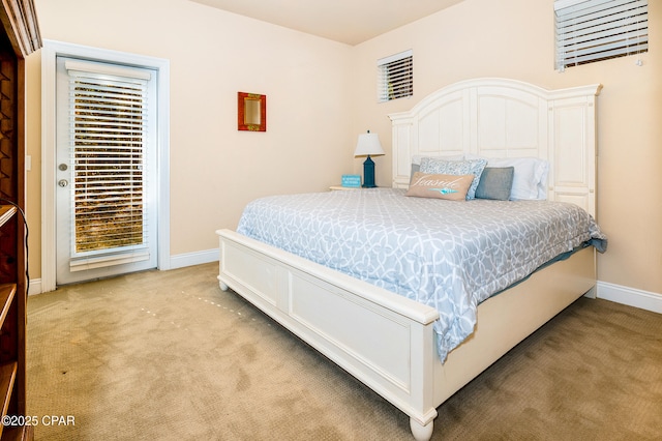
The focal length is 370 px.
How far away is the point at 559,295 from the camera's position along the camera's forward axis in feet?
7.38

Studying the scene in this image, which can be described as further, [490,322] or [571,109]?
[571,109]

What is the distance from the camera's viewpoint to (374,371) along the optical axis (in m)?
1.52

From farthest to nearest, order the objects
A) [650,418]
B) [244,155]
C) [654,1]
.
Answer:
[244,155]
[654,1]
[650,418]

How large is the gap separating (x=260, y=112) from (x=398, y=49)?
5.62 ft

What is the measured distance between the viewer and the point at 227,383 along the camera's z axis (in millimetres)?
1707

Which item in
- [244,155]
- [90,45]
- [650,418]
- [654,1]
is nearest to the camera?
[650,418]

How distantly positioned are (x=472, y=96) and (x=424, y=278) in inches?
97.4

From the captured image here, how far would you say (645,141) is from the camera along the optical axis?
8.18 feet

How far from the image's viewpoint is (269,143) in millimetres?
4164

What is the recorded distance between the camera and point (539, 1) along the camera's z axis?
294 centimetres

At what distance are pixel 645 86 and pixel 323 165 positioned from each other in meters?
3.11

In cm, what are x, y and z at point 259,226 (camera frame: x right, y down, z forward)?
(-50, 4, 255)

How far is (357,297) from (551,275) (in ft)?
4.26

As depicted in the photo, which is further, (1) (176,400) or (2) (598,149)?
(2) (598,149)

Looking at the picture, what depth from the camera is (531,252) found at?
6.13 feet

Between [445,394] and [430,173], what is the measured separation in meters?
1.98

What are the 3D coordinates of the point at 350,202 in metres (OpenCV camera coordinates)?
(0.13, -0.12, 2.52)

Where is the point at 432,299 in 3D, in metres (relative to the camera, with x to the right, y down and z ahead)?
(0.39, 0.30, 1.39)

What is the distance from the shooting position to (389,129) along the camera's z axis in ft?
14.3

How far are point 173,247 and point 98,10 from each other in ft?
6.92

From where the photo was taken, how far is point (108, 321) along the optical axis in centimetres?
239

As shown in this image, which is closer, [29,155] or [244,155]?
[29,155]
